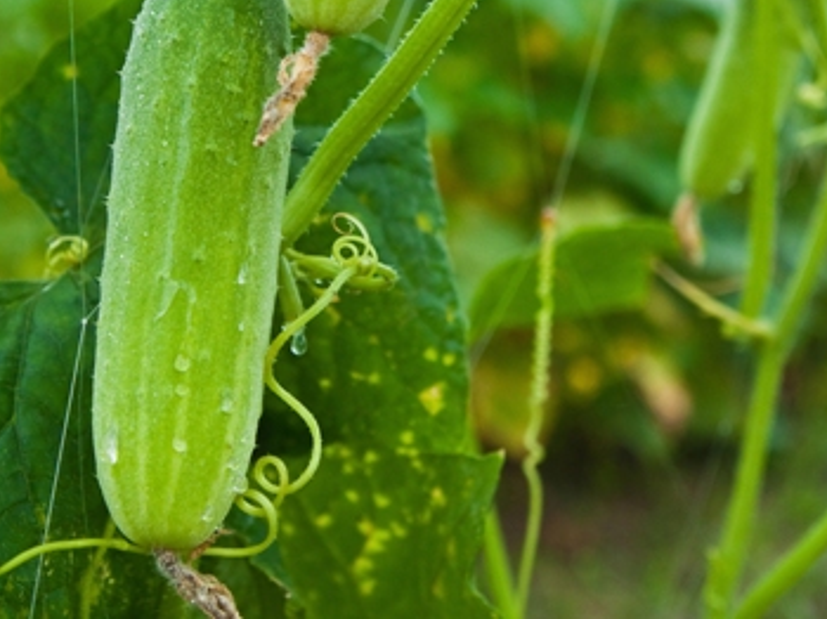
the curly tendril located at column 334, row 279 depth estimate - 48.6 centimetres
